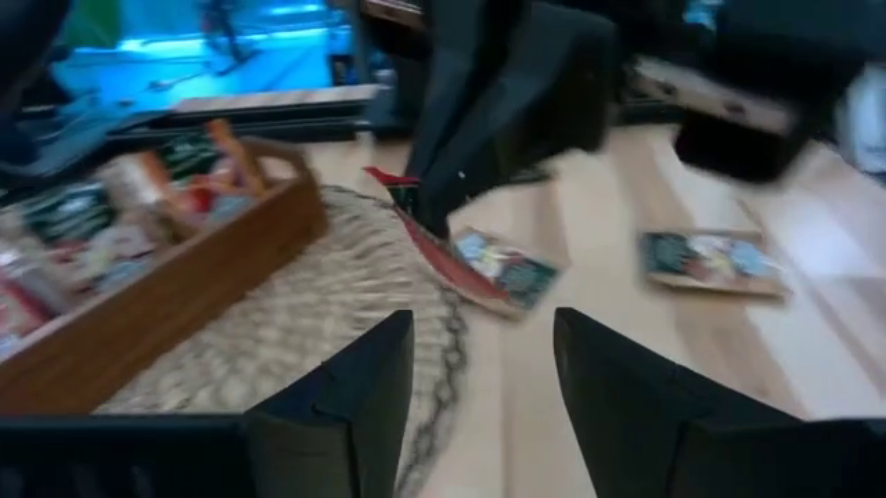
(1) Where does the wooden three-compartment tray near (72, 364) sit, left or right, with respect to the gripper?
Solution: Left
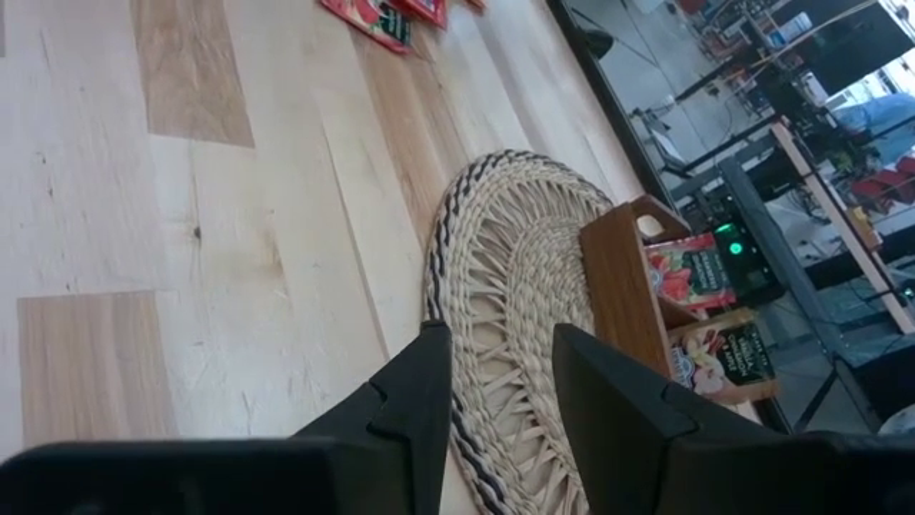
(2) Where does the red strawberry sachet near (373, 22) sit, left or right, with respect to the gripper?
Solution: Left
